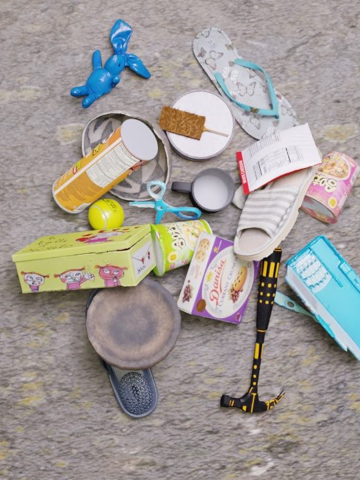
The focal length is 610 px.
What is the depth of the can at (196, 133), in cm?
115.1
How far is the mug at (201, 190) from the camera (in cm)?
112.9
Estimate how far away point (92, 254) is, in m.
1.029
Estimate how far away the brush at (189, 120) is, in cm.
111.8
